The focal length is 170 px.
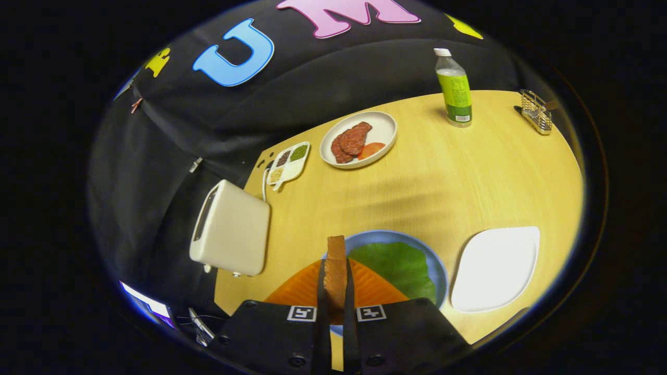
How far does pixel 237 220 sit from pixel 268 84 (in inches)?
20.42

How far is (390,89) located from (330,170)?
37.4cm

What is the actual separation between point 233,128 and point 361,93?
58.6 cm

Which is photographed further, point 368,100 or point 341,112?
point 341,112

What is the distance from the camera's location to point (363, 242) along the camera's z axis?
0.240 meters

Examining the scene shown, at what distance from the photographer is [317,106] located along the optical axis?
0.532 metres

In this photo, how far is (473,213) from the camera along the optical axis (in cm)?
18.9

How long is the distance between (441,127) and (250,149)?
32.23 inches

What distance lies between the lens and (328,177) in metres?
0.390

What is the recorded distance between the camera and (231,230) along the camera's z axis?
287 mm

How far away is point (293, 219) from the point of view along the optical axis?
14.54 inches

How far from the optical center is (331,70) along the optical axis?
1.295 feet

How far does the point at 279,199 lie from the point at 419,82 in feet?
1.972

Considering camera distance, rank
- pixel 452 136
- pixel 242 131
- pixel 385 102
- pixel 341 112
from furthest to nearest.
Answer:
pixel 242 131, pixel 341 112, pixel 385 102, pixel 452 136

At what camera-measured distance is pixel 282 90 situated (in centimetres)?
46.9

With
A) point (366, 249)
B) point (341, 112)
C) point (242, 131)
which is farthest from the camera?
point (242, 131)

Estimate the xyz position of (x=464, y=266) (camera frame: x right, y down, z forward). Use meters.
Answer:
(0.166, 0.109, 0.158)

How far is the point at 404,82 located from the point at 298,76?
34.3cm

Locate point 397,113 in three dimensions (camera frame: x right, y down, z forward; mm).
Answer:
(167, -259, 405)

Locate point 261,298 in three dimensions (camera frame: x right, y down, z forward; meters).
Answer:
(-0.171, 0.267, 0.284)

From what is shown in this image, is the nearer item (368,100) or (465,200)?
(465,200)

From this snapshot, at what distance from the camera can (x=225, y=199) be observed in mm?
303

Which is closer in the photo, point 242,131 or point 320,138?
point 320,138
